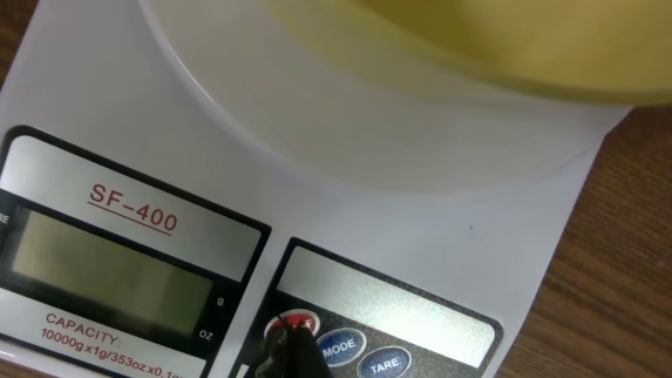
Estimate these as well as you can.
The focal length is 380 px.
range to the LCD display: 99 mm
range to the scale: 92 mm
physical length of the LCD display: 50 mm
